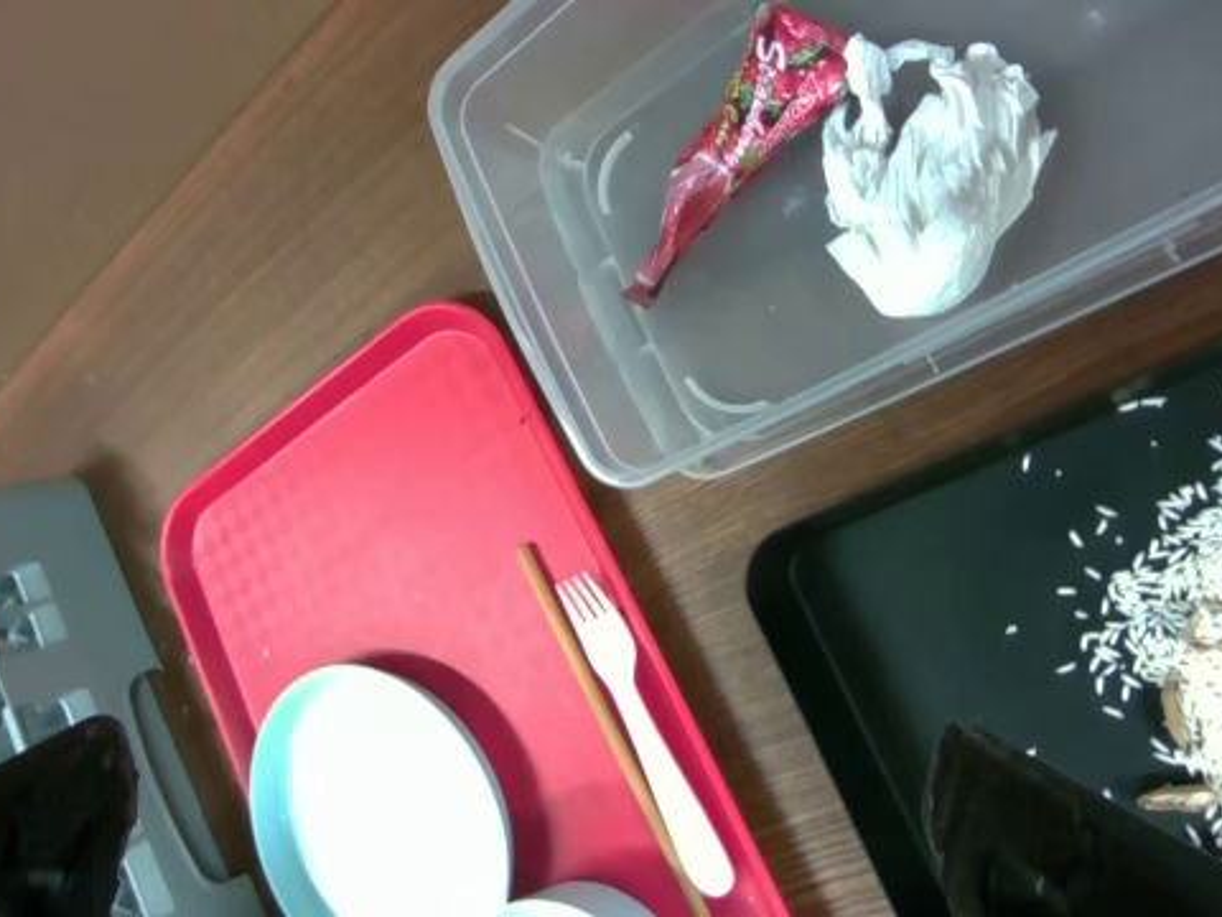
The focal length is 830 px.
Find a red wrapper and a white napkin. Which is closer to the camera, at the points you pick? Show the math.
Red wrapper: pixel (787, 80), depth ≈ 34.1 cm
White napkin: pixel (925, 202), depth ≈ 29.8 cm
Compare the depths: 29.8 < 34.1
Closer to the camera: white napkin
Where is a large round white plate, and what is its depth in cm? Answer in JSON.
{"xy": [375, 798], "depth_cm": 47.8}
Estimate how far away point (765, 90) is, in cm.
34.5
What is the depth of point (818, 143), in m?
0.35
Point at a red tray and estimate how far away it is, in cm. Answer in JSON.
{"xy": [347, 533], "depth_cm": 48.6}
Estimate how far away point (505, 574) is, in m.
0.43
